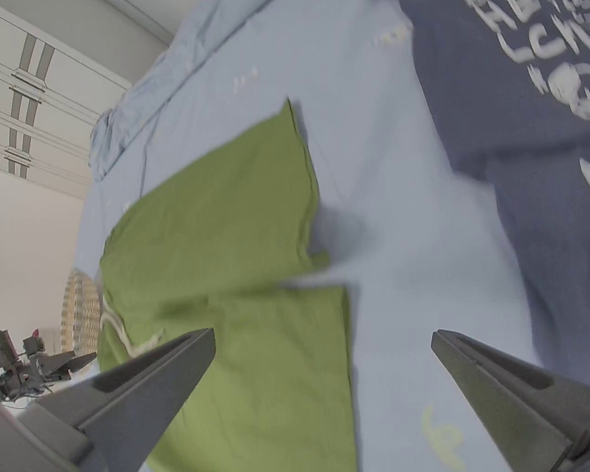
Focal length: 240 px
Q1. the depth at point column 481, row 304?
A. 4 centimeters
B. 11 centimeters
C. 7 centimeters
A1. B

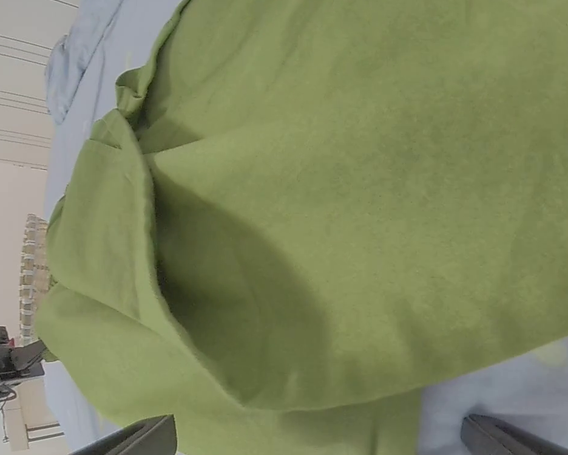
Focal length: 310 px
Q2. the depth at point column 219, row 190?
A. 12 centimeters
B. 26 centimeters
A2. A

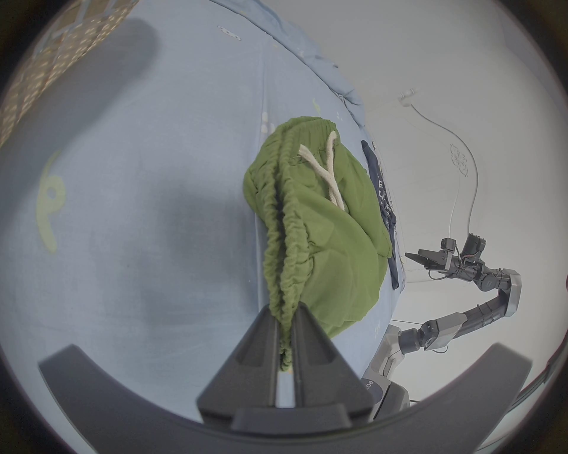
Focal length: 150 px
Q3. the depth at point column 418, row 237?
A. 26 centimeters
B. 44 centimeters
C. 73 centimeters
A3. C

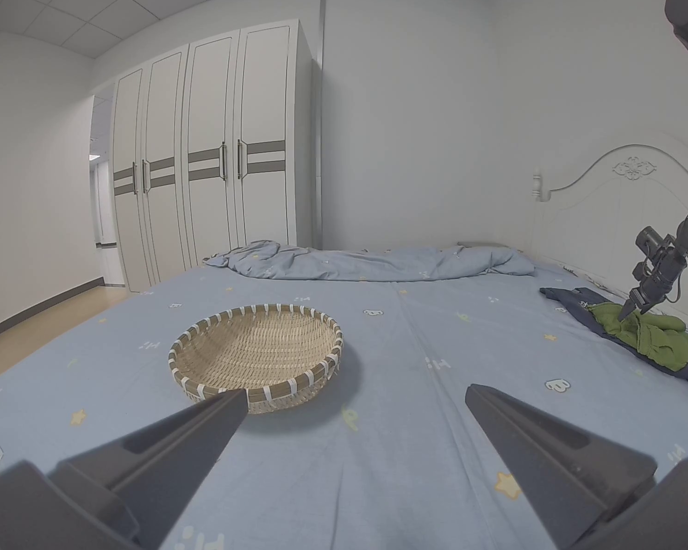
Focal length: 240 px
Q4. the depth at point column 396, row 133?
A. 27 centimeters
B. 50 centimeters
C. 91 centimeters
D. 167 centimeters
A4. D

